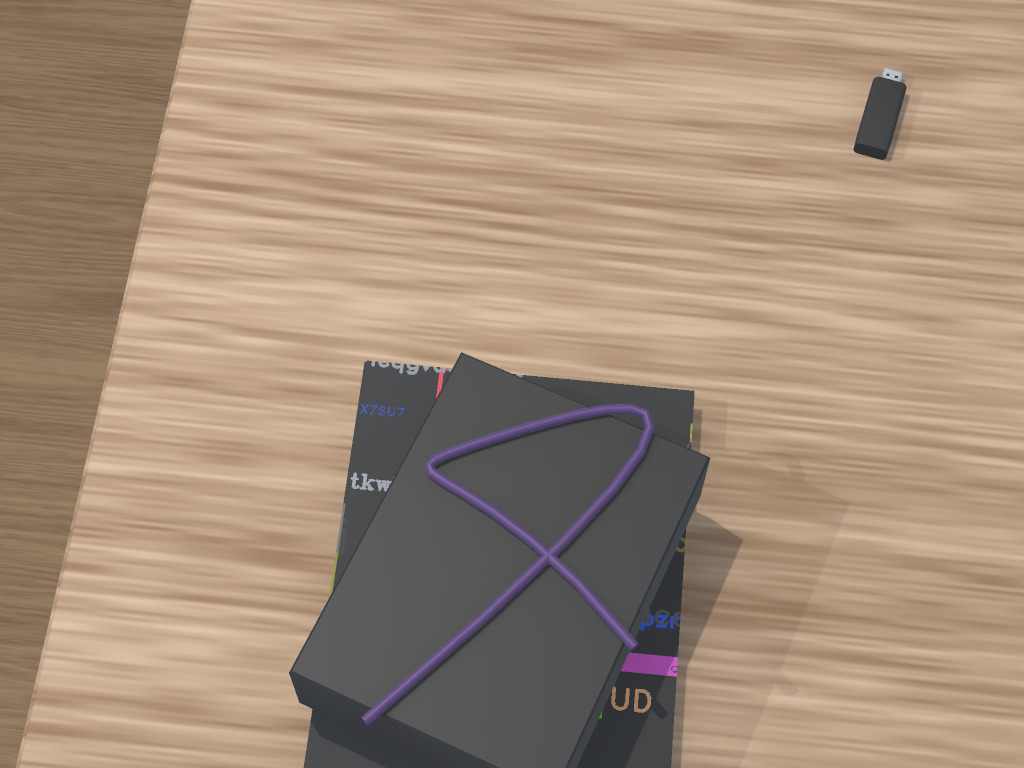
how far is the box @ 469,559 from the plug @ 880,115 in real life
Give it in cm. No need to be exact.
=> 27
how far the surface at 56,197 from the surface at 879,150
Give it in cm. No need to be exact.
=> 100
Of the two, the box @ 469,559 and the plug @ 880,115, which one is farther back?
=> plug
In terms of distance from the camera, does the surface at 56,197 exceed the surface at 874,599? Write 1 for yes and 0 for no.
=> 1
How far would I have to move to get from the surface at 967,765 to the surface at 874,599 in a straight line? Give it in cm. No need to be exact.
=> 7
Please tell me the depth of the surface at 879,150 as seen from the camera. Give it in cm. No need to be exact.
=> 74
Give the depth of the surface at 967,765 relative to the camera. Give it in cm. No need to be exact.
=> 64
